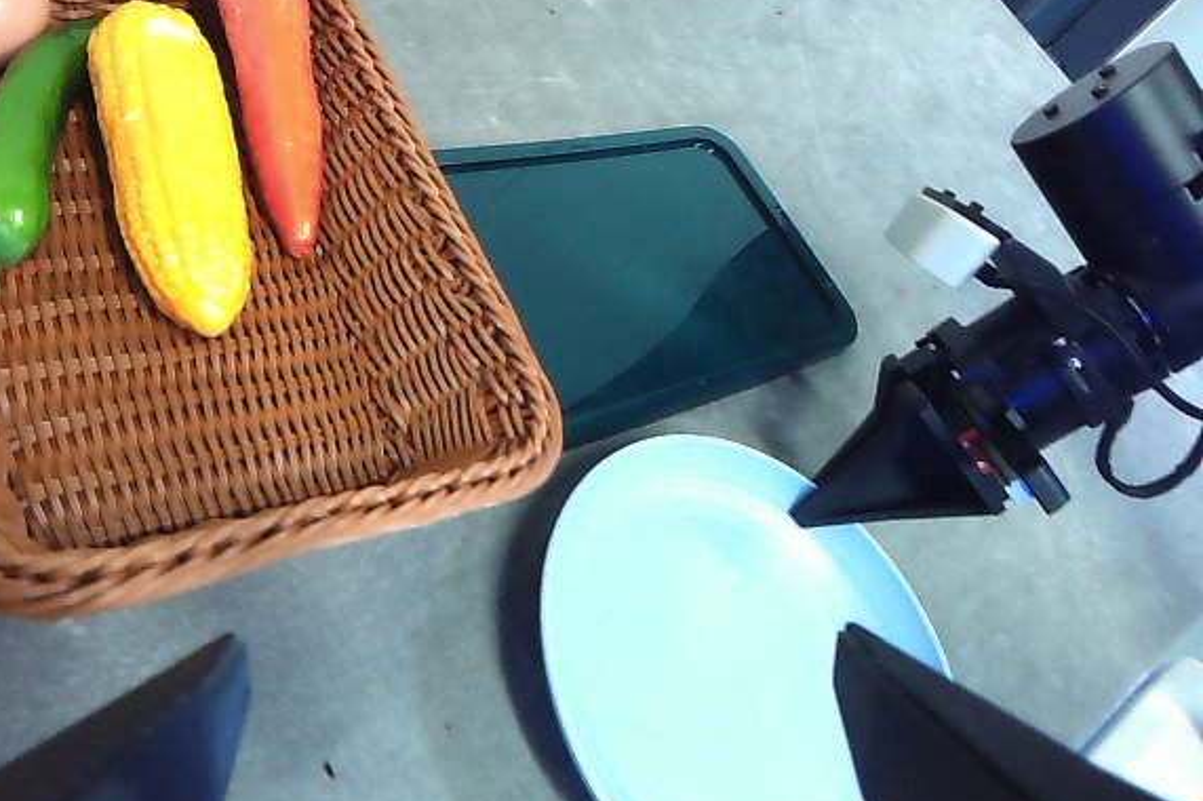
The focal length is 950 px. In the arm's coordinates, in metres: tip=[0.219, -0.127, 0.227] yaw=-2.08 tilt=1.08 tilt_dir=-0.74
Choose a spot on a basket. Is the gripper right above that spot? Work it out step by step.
Basket: at (382, 372)
Spot straight below the gripper: below the image
Error right in the image ~ 0.003 m
Error up in the image ~ 0.196 m
Image right, in the arm's axes = (cos(yaw), sin(yaw)) = (cos(-2.08), sin(-2.08)) = (-0.487, -0.873)
Image up, in the arm's axes = (-sin(yaw), cos(yaw)) = (0.873, -0.487)
Move = error right * image right + error up * image up = 0.003 * (-0.487, -0.873) + 0.196 * (0.873, -0.487) = (0.170, -0.098) m
New position = tip + move = (0.219, -0.127) + (0.170, -0.098) = (0.389, -0.225) m
Distance to move = sqrt(0.170**2 + (-0.098)**2) = 0.196 m
Lined up (within 0.02 m)? 0.196 >= 0.02, so no
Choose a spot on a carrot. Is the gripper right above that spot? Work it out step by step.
Carrot: at (268, 64)
Spot straight below the gripper: below the image
Error right in the image ~ -0.066 m
Error up in the image ~ 0.296 m
Image right, in the arm's axes = (cos(yaw), sin(yaw)) = (cos(-2.08), sin(-2.08)) = (-0.487, -0.873)
Image up, in the arm's axes = (-sin(yaw), cos(yaw)) = (0.873, -0.487)
Move = error right * image right + error up * image up = -0.066 * (-0.487, -0.873) + 0.296 * (0.873, -0.487) = (0.291, -0.087) m
New position = tip + move = (0.219, -0.127) + (0.291, -0.087) = (0.510, -0.214) m
Distance to move = sqrt(0.291**2 + (-0.087)**2) = 0.304 m
Lined up (within 0.02 m)? 0.304 >= 0.02, so no
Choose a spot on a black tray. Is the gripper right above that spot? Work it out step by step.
Black tray: at (645, 266)
Spot straight below the gripper: below the image
Error right in the image ~ 0.134 m
Error up in the image ~ 0.322 m
Image right, in the arm's axes = (cos(yaw), sin(yaw)) = (cos(-2.08), sin(-2.08)) = (-0.487, -0.873)
Image up, in the arm's axes = (-sin(yaw), cos(yaw)) = (0.873, -0.487)
Move = error right * image right + error up * image up = 0.134 * (-0.487, -0.873) + 0.322 * (0.873, -0.487) = (0.216, -0.274) m
New position = tip + move = (0.219, -0.127) + (0.216, -0.274) = (0.435, -0.401) m
Distance to move = sqrt(0.216**2 + (-0.274)**2) = 0.349 m
Lined up (within 0.02 m)? 0.349 >= 0.02, so no
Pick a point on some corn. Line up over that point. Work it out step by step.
Corn: at (171, 161)
Spot straight below the gripper: below the image
Error right in the image ~ -0.086 m
Error up in the image ~ 0.226 m
Image right, in the arm's axes = (cos(yaw), sin(yaw)) = (cos(-2.08), sin(-2.08)) = (-0.487, -0.873)
Image up, in the arm's axes = (-sin(yaw), cos(yaw)) = (0.873, -0.487)
Move = error right * image right + error up * image up = -0.086 * (-0.487, -0.873) + 0.226 * (0.873, -0.487) = (0.239, -0.035) m
New position = tip + move = (0.219, -0.127) + (0.239, -0.035) = (0.458, -0.162) m
Distance to move = sqrt(0.239**2 + (-0.035)**2) = 0.242 m
Lined up before moving (within 0.02 m)? 0.242 >= 0.02, so no
